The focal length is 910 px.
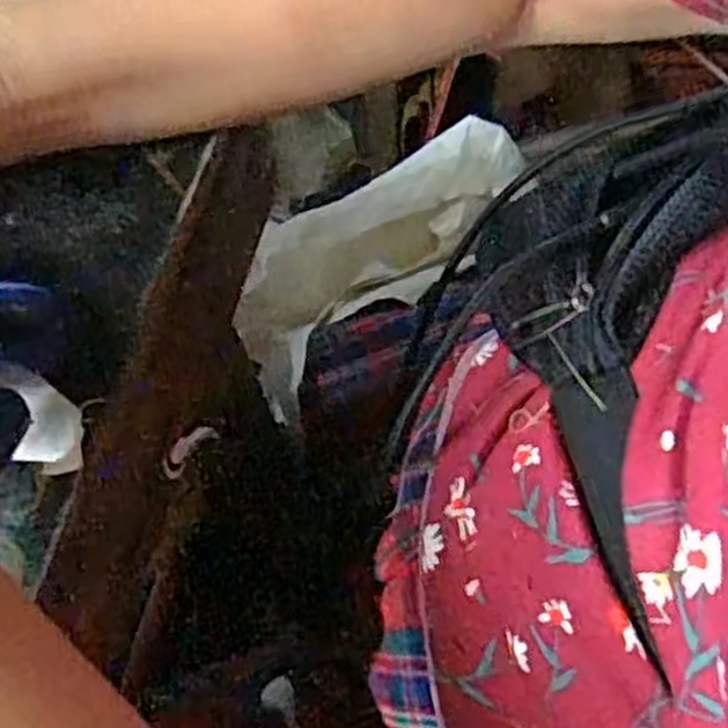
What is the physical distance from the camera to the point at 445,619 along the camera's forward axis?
329mm

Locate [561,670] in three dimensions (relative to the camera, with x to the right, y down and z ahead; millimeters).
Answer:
(61, 93, 294)

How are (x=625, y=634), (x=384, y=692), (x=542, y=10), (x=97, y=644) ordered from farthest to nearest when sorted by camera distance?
(x=97, y=644) → (x=384, y=692) → (x=542, y=10) → (x=625, y=634)

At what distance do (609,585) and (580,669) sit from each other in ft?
0.087

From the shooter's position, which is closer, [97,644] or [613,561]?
[613,561]

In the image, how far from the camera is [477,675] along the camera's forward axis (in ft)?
1.034

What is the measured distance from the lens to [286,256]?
0.598 meters

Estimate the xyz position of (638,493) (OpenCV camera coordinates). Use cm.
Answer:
(8.6, 4.0, 29.1)

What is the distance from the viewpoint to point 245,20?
0.989ft

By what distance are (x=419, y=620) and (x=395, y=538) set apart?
36 mm

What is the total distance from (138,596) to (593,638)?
26.3cm

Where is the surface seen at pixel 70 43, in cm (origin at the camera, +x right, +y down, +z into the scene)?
(-9.7, -10.6, 29.1)

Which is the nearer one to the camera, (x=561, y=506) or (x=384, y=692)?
(x=561, y=506)

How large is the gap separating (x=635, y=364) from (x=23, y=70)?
8.93 inches

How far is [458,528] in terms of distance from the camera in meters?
0.330

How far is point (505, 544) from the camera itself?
0.314 metres

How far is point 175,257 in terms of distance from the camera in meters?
0.322

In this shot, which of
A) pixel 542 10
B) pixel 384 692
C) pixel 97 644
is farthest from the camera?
pixel 97 644

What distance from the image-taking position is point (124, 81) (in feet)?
0.990

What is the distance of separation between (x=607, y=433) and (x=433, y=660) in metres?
0.100

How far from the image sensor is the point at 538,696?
300mm

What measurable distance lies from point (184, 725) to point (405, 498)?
0.547ft

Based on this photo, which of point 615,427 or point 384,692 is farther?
point 384,692
